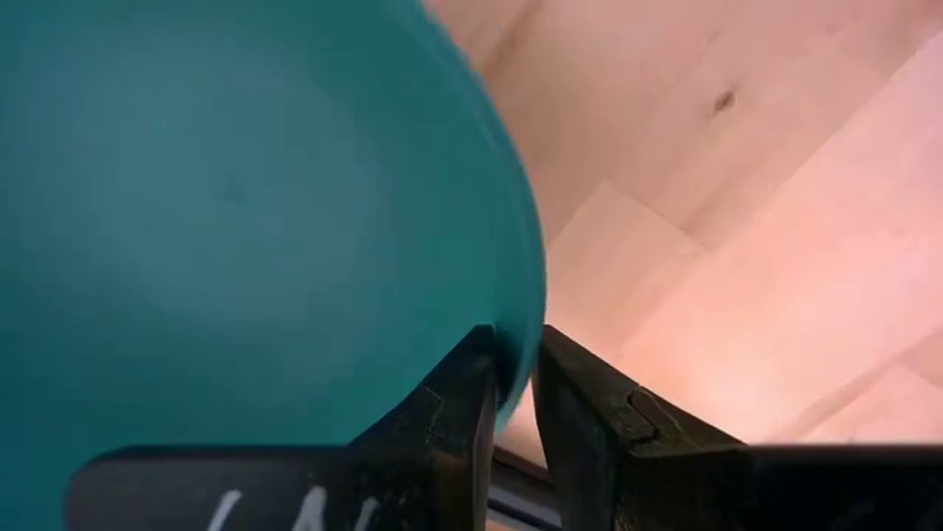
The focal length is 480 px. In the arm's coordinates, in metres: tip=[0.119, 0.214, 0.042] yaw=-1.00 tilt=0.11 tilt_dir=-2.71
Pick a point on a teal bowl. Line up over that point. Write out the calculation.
Teal bowl: at (270, 229)
Spot straight below the gripper: (519, 353)
Offset right in the picture ≈ -0.072 m
Offset up in the picture ≈ 0.013 m
Picture right, in the arm's axes = (cos(yaw), sin(yaw)) = (cos(-1.00), sin(-1.00)) = (0.540, -0.841)
Picture up, in the arm's axes = (-sin(yaw), cos(yaw)) = (0.841, 0.540)
Move = offset right * picture right + offset up * picture up = -0.072 * (0.540, -0.841) + 0.013 * (0.841, 0.540) = (-0.028, 0.068) m
Goal = tip + move = (0.119, 0.214) + (-0.028, 0.068) = (0.091, 0.282) m
Length of the move = sqrt((-0.028)^2 + 0.068^2) = 0.074 m
Lined up already (within 0.02 m)? 0.074 >= 0.02, so no
